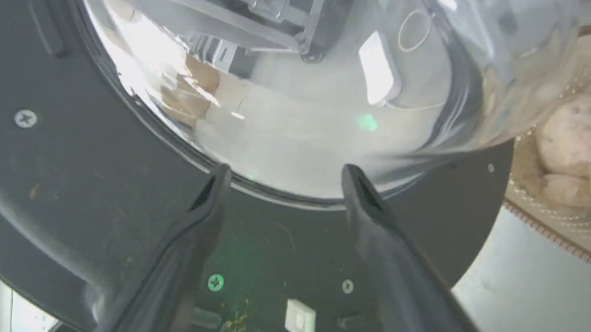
Operator: Is the surface at (x=559, y=234) at less than 50 centimetres from the camera?
Robot: Yes
Operator: How much depth separates the surface at (x=579, y=280) from the surface at (x=527, y=267) in centimeters?
Robot: The depth of the surface at (x=527, y=267) exceeds that of the surface at (x=579, y=280) by 6 centimetres.
Operator: Straight-line distance, the surface at (x=579, y=280) to the surface at (x=559, y=234) in centimeters?
Robot: Between the surface at (x=579, y=280) and the surface at (x=559, y=234), the distance is 18 centimetres.
Operator: What is the distance between the camera and the surface at (x=536, y=268) in centimeters?
Robot: The surface at (x=536, y=268) is at a depth of 45 centimetres.
Operator: Distance of the surface at (x=566, y=189) from the lens in centimeters?
Robot: The surface at (x=566, y=189) is at a depth of 36 centimetres.
Operator: Between the surface at (x=574, y=93) and the surface at (x=527, y=267), how far is it in centimeters?
Robot: The real-world distance between the surface at (x=527, y=267) and the surface at (x=574, y=93) is approximately 28 centimetres.
